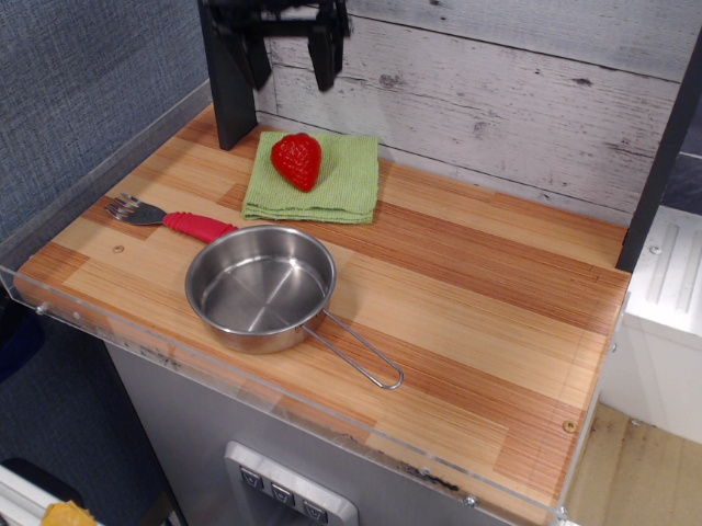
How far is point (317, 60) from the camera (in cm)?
44.8
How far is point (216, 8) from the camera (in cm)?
45.3
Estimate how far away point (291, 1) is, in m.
0.427
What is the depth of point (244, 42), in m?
0.458
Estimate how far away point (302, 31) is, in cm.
44.4
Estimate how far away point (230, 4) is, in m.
0.439
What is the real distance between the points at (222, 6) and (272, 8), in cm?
3.9
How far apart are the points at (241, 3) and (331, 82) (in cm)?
7.8
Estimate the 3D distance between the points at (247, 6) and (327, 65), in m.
0.064
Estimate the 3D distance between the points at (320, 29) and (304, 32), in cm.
2.0
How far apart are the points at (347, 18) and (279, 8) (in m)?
0.045
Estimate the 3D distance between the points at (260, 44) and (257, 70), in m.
0.019
